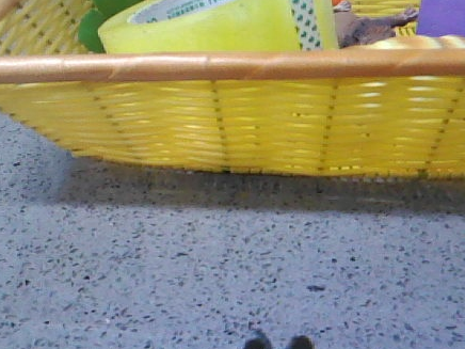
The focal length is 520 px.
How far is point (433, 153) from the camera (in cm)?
22.7
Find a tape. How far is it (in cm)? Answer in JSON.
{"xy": [221, 17], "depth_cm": 21.7}
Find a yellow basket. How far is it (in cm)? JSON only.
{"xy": [333, 127], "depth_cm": 21.5}
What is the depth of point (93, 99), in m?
0.207
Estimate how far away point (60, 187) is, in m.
0.245
